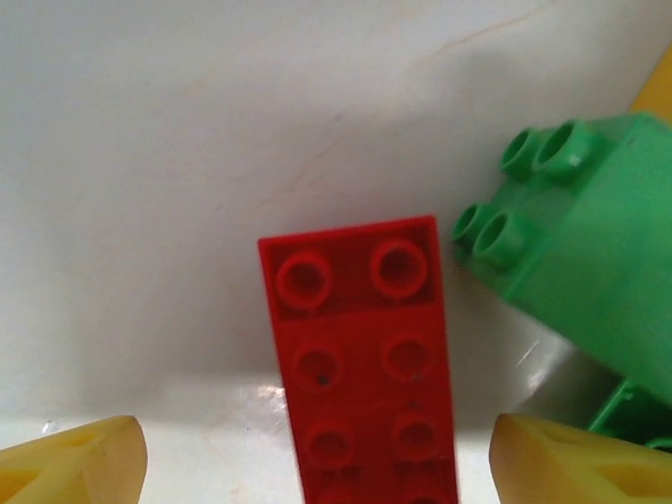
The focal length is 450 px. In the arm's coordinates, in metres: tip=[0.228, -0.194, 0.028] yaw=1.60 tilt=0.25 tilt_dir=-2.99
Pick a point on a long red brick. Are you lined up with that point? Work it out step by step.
Long red brick: at (359, 377)
Where the gripper would land: (316, 439)
Offset right in the picture: about 0.008 m
Offset up in the picture: about 0.017 m
Picture right, in the arm's axes = (cos(yaw), sin(yaw)) = (cos(1.60), sin(1.60)) = (-0.029, 1.000)
Picture up, in the arm's axes = (-sin(yaw), cos(yaw)) = (-1.000, -0.029)
Move = offset right * picture right + offset up * picture up = 0.008 * (-0.029, 1.000) + 0.017 * (-1.000, -0.029) = (-0.017, 0.008) m
New position = tip + move = (0.228, -0.194) + (-0.017, 0.008) = (0.211, -0.186) m
Length of the move = sqrt((-0.017)^2 + 0.008^2) = 0.019 m
Lined up (within 0.02 m)? 0.019 < 0.02, so yes
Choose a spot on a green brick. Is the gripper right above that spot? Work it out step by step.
Green brick: at (592, 262)
Where the gripper would land: (316, 439)
Offset right in the picture: about 0.041 m
Offset up in the picture: about 0.040 m
Picture right, in the arm's axes = (cos(yaw), sin(yaw)) = (cos(1.60), sin(1.60)) = (-0.029, 1.000)
Picture up, in the arm's axes = (-sin(yaw), cos(yaw)) = (-1.000, -0.029)
Move = offset right * picture right + offset up * picture up = 0.041 * (-0.029, 1.000) + 0.040 * (-1.000, -0.029) = (-0.041, 0.040) m
New position = tip + move = (0.228, -0.194) + (-0.041, 0.040) = (0.187, -0.154) m
Length of the move = sqrt((-0.041)^2 + 0.040^2) = 0.057 m
Lined up (within 0.02 m)? 0.057 >= 0.02, so no
